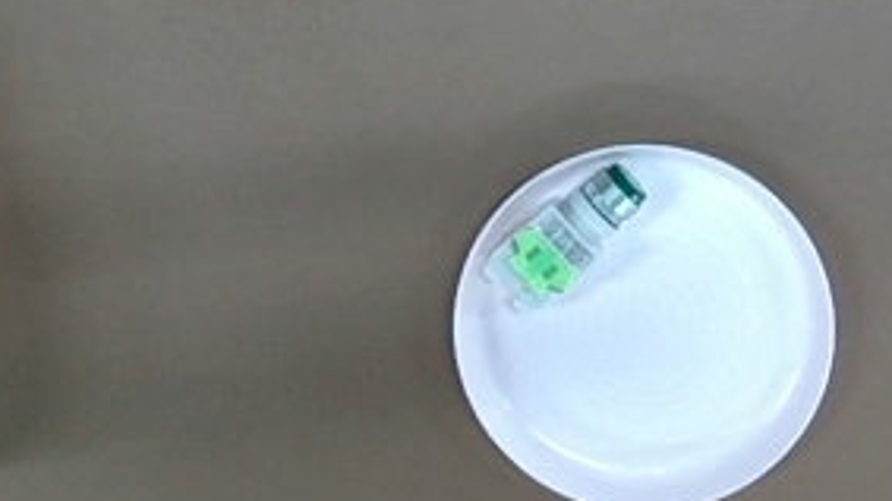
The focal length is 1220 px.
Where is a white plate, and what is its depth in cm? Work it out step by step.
Location: (647, 395)
Edges: (455, 329), (833, 329)
Size in pixels = 833 - 455 = 378 px
True size ≈ 18.5 cm
Depth = focal length × true size / size in pixels = 1220 × 18.5 / 378 = 59.7 cm
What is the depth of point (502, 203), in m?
0.601
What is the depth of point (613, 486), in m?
0.612
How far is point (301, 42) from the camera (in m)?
0.595
